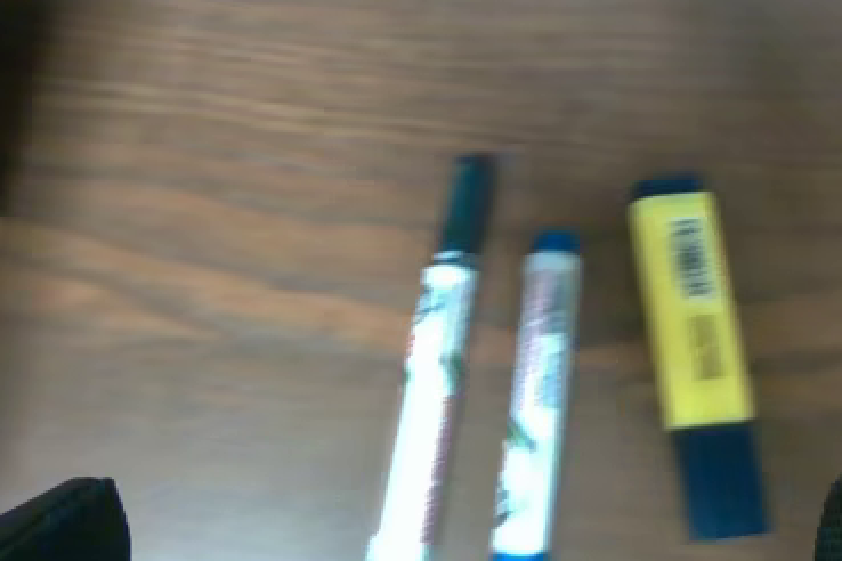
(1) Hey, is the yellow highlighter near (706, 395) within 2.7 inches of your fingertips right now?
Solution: No
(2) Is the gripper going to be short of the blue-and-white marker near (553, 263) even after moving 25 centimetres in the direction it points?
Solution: No
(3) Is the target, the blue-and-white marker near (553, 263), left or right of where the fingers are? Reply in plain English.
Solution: Relative to the gripper, the blue-and-white marker near (553, 263) is on the right.
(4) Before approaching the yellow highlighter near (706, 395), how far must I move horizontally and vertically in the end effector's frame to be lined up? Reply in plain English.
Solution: The in-plane displacement from the gripper axis to the yellow highlighter near (706, 395) amounts to 2.9 inches to the right and 2.4 inches down.
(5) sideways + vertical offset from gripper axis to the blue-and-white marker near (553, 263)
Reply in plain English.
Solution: To center the blue-and-white marker near (553, 263) on the tool axis, the gripper moves 1.1 inches to the right and 1.2 inches down.
